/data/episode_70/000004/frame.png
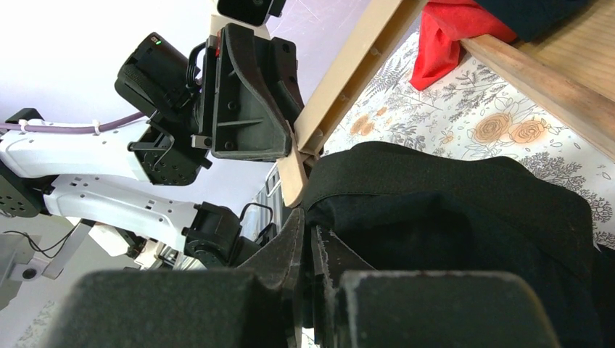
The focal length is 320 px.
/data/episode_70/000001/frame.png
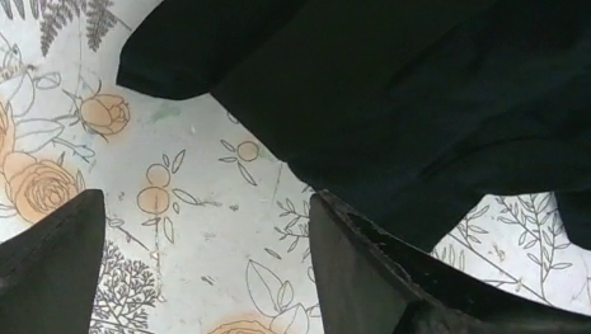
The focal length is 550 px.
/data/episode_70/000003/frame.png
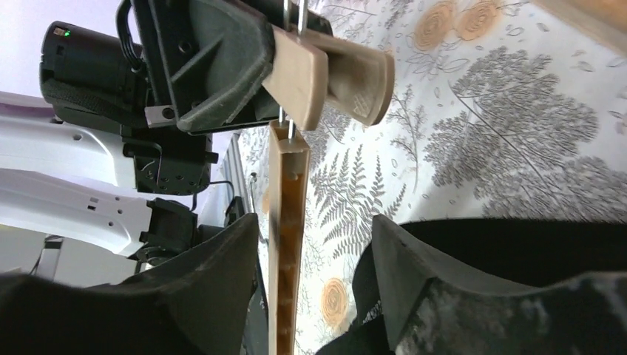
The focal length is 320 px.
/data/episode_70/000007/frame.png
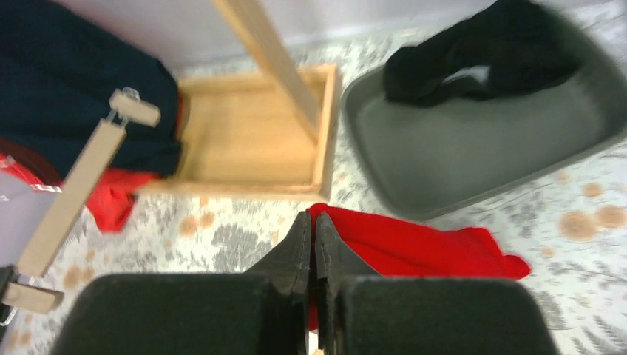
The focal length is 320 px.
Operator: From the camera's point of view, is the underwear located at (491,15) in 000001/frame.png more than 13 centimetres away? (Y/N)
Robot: Y
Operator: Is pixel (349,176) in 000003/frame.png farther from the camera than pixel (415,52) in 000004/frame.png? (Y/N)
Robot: N
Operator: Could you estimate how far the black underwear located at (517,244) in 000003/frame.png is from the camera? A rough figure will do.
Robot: about 16 centimetres
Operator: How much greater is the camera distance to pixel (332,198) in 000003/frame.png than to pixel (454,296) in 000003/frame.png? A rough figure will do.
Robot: about 25 centimetres
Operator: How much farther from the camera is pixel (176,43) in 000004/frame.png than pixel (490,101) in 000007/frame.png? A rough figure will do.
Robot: 13 centimetres
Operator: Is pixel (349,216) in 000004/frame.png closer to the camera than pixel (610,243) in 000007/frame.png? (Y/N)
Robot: Y
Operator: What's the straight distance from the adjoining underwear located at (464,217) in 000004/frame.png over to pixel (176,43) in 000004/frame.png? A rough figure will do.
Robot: about 67 centimetres
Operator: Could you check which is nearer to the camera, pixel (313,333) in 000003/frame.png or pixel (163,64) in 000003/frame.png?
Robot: pixel (163,64) in 000003/frame.png
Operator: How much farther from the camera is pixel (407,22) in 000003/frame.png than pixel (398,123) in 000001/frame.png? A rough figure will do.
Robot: 8 centimetres
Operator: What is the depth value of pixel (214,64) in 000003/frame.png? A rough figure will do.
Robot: about 14 centimetres
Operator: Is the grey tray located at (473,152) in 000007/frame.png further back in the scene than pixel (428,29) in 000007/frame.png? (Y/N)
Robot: N
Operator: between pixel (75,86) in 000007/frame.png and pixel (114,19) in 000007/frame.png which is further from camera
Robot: pixel (114,19) in 000007/frame.png
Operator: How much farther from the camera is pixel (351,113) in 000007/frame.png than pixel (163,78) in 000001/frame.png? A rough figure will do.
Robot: 33 centimetres
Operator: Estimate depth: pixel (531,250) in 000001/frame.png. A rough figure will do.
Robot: about 24 centimetres
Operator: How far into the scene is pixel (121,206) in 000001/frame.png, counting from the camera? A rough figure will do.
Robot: about 21 centimetres
